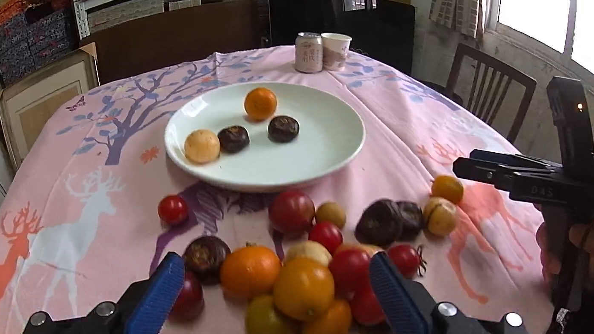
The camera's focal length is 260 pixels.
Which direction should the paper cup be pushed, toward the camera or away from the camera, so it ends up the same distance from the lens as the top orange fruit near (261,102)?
toward the camera
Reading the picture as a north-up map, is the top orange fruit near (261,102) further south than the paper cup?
yes
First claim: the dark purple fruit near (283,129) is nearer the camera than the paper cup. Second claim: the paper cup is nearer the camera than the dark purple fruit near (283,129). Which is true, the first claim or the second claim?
the first claim
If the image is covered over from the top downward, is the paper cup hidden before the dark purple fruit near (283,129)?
yes
